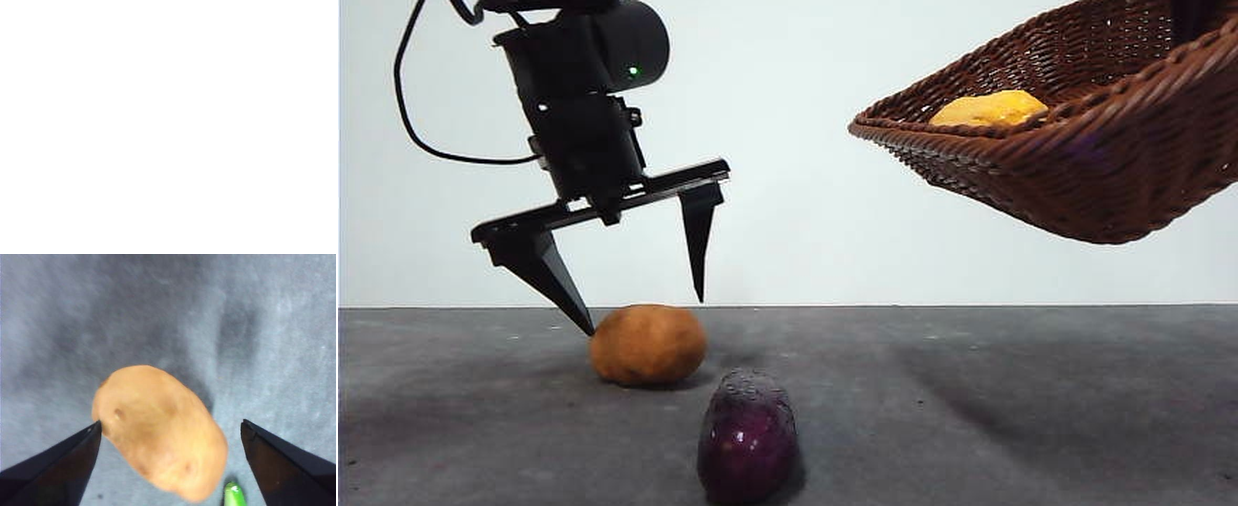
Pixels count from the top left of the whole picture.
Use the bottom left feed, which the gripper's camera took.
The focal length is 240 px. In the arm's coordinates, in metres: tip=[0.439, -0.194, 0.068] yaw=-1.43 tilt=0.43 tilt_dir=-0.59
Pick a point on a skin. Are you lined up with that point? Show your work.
Skin: pixel (160, 432)
Where the gripper would land: (171, 428)
Offset right in the image ~ -0.008 m
Offset up in the image ~ 0.000 m
Image right, in the arm's axes = (cos(yaw), sin(yaw)) = (cos(-1.43), sin(-1.43)) = (0.140, -0.990)
Image up, in the arm's axes = (-sin(yaw), cos(yaw)) = (0.990, 0.140)
Move = offset right * image right + offset up * image up = -0.008 * (0.140, -0.990) + 0.000 * (0.990, 0.140) = (-0.001, 0.008) m
Target = tip + move = (0.439, -0.194) + (-0.001, 0.008) = (0.438, -0.186) m
Distance to move = sqrt((-0.001)**2 + 0.008**2) = 0.008 m
Lined up (within 0.02 m)? 0.008 < 0.02, so yes
